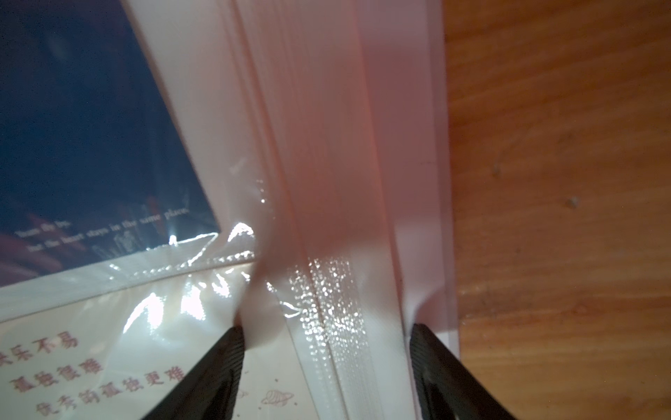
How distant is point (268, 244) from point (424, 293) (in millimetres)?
65

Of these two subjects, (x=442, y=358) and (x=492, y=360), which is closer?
(x=442, y=358)

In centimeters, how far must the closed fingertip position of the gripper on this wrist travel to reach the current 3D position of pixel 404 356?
3.8

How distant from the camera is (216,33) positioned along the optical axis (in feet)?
0.217

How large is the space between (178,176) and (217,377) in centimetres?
6.1

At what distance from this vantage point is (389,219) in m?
0.085

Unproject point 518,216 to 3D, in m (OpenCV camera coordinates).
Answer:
(0.067, 0.003, 0.083)

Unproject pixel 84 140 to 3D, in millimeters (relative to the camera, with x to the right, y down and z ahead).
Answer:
(-73, -18, 70)

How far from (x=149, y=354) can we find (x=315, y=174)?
10.2 cm

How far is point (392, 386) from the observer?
0.113 metres

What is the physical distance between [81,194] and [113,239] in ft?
0.053

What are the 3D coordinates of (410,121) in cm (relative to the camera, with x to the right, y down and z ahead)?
(2.6, -2.5, 7.4)

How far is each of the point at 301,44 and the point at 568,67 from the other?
0.253 feet

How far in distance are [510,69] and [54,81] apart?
0.428 feet

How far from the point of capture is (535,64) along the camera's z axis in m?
0.068

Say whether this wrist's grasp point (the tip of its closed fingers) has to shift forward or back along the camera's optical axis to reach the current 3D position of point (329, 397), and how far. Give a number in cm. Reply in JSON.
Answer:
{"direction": "forward", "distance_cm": 2.0}

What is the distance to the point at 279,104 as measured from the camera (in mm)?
72

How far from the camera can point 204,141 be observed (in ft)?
0.243

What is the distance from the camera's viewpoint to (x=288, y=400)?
114 millimetres

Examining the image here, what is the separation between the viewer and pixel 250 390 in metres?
0.110

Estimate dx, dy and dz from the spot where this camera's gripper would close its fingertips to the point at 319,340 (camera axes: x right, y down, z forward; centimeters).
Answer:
(-0.5, 0.4, 0.8)

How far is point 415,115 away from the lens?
2.90 inches

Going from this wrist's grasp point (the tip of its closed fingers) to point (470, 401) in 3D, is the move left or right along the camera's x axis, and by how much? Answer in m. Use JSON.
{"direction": "right", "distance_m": 0.035}

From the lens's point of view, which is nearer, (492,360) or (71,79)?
(71,79)
